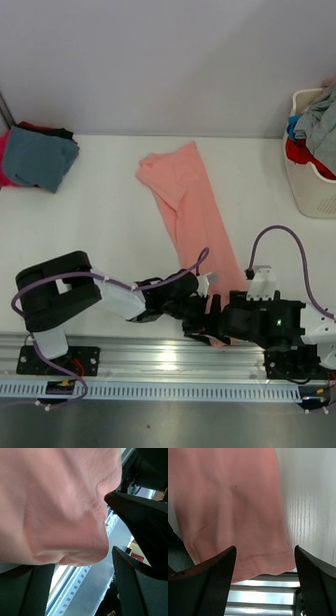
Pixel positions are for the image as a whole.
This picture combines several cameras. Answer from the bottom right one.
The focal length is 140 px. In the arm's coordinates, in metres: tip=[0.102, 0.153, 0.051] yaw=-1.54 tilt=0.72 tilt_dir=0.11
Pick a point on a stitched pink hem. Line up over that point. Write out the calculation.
Stitched pink hem: at (262, 558)
Going straight down, the gripper lands at: (268, 540)
Offset right in the picture ~ -0.010 m
Offset up in the picture ~ -0.027 m
Picture right, in the arm's axes = (cos(yaw), sin(yaw)) = (cos(-1.54), sin(-1.54)) = (0.031, -1.000)
Picture up, in the arm's axes = (-sin(yaw), cos(yaw)) = (1.000, 0.031)
Move = offset right * picture right + offset up * picture up = -0.010 * (0.031, -1.000) + (-0.027) * (1.000, 0.031) = (-0.027, 0.009) m
Target = tip + move = (0.102, 0.153) + (-0.027, 0.009) = (0.075, 0.162) m
Distance to move = sqrt((-0.027)**2 + 0.009**2) = 0.028 m
Lined up before moving (within 0.02 m)? 0.028 >= 0.02, so no
